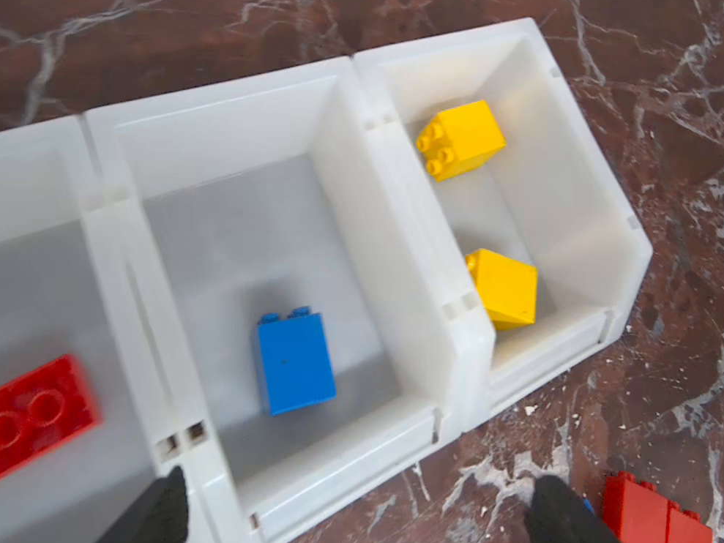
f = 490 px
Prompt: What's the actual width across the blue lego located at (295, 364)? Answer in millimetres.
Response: 33 millimetres

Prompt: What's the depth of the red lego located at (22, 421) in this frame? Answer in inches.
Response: 8.0 inches

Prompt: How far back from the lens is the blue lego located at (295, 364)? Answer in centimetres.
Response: 23.1 centimetres

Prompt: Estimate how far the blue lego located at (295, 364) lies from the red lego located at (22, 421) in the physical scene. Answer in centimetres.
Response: 11.4 centimetres

